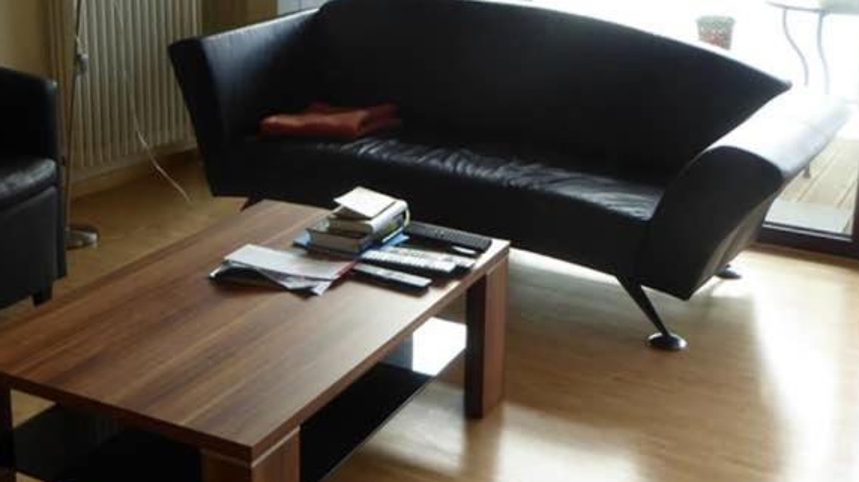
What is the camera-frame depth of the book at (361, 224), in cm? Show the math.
Edges: (314, 228), (408, 214)
True span across the view ≈ 22.5 cm
Apparent span = √((408 − 314)² + (228 − 214)²) = 95 px
Focal length ≈ 1130 px
Distance = focal length × true span ÷ apparent span = 1130 × 22.5 ÷ 95 = 267.6 cm
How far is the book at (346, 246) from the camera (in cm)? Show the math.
Edges: (294, 238), (393, 240)
True span across the view ≈ 22.8 cm
Apparent span = √((393 − 294)² + (240 − 238)²) = 99 px
Distance = focal length × true span ÷ apparent span = 1130 × 22.8 ÷ 99 = 260.2 cm
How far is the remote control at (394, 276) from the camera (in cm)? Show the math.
Edges: (351, 269), (429, 288)
True span across the view ≈ 17.5 cm
Apparent span = √((429 − 351)² + (288 − 269)²) = 80 px
Distance = focal length × true span ÷ apparent span = 1130 × 17.5 ÷ 80 = 247.2 cm
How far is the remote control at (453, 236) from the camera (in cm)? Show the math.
Edges: (403, 230), (489, 248)
True span across the view ≈ 21.0 cm
Apparent span = √((489 − 403)² + (248 − 230)²) = 88 px
Distance = focal length × true span ÷ apparent span = 1130 × 21.0 ÷ 88 = 269.7 cm
